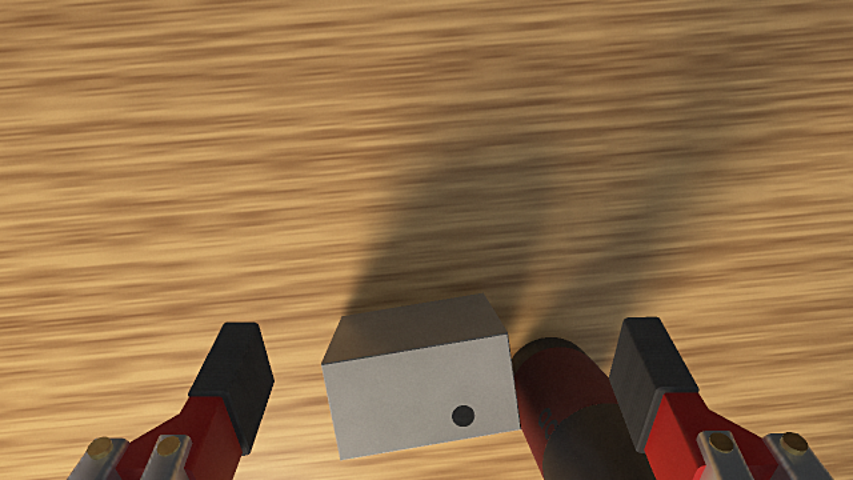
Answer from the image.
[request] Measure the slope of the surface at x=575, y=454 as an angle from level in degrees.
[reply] 67
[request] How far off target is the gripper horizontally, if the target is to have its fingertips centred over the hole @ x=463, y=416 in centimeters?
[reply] 5
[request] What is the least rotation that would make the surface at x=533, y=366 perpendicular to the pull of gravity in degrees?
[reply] 90
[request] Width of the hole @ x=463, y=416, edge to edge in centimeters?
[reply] 1
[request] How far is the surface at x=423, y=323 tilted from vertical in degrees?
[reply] 0
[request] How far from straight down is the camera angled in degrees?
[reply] 8
